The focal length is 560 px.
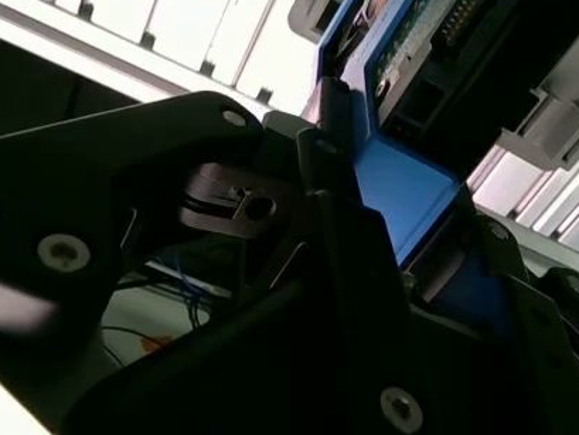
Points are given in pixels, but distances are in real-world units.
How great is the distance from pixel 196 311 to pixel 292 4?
1.118 metres

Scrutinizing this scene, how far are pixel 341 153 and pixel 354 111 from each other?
1.31 inches

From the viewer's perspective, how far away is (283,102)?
36.6 centimetres

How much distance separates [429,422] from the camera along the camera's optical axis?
66mm

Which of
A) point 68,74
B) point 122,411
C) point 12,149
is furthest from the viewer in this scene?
point 68,74

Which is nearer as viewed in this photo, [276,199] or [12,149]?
[12,149]

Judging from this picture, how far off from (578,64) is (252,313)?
0.324 meters

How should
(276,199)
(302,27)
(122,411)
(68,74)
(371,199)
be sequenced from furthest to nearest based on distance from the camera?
(68,74), (302,27), (371,199), (276,199), (122,411)

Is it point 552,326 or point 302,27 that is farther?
point 302,27

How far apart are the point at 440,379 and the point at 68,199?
5.9cm

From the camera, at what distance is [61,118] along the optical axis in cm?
132.0

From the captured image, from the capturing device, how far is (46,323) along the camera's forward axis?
69mm

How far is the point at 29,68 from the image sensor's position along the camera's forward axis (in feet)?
4.139

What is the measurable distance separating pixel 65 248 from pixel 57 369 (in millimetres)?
15

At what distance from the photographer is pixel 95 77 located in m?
0.367

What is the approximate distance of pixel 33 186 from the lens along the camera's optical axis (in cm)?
7.9

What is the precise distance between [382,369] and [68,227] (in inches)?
1.74

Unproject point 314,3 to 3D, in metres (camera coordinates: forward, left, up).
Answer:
(0.318, -0.015, 0.124)

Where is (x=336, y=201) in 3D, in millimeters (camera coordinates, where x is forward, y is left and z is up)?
(96, -8, 3)

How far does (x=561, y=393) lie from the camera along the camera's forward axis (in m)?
0.078

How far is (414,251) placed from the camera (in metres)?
0.139

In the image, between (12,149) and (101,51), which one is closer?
(12,149)

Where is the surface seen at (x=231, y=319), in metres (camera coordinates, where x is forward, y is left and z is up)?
(0.078, 0.008, -0.014)
